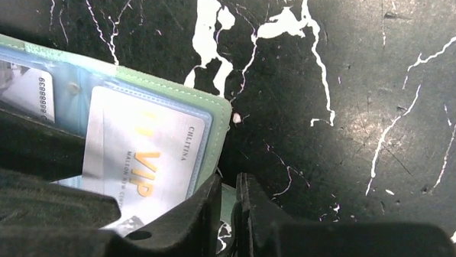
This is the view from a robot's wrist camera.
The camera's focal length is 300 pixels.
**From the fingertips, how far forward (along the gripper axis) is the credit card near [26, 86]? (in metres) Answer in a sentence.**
The forward offset of the credit card near [26, 86] from the gripper's fingertips along the tool axis is 0.03m.

